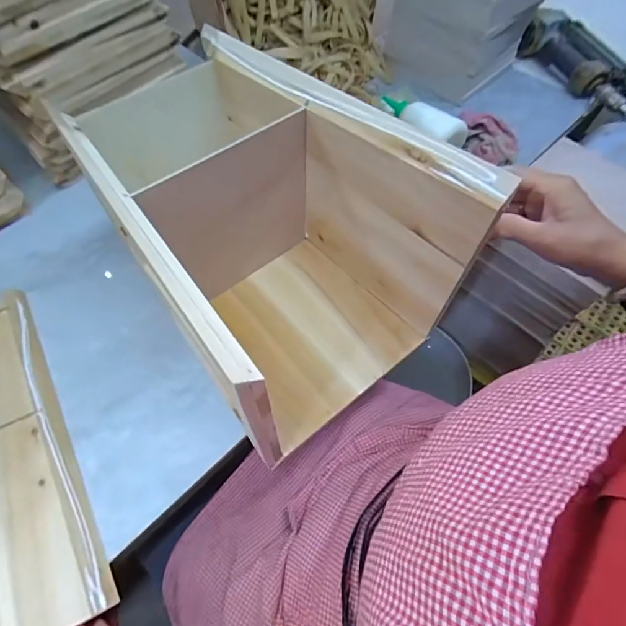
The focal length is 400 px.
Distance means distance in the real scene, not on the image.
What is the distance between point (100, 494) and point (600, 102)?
94.1cm

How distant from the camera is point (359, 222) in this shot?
1.420 feet

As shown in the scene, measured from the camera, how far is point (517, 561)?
15.3 cm

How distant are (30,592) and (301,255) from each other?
0.44m

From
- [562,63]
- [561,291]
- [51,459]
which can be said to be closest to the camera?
[51,459]

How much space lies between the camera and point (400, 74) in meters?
0.71

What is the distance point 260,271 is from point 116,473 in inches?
10.83

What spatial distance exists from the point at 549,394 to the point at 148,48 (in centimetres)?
61.5

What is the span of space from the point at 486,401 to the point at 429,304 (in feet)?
0.58

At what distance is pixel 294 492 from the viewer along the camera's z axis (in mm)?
515

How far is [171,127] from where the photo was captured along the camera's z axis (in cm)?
43.2

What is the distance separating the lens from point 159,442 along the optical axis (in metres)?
0.42

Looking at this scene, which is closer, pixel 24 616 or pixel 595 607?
pixel 595 607

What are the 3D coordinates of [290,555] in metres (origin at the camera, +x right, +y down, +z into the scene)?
(-0.025, 0.264, 0.440)

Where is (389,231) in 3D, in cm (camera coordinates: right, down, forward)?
(7.4, -8.0, 40.2)

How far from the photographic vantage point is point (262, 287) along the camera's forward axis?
19.59 inches

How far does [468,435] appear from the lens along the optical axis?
9.09 inches

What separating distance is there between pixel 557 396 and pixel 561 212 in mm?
222

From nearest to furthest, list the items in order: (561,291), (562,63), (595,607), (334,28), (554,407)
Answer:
(595,607) < (554,407) < (561,291) < (334,28) < (562,63)

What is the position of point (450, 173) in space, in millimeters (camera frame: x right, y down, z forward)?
(103, -106, 313)

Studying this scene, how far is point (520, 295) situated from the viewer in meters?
0.67

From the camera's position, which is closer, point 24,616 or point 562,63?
point 24,616
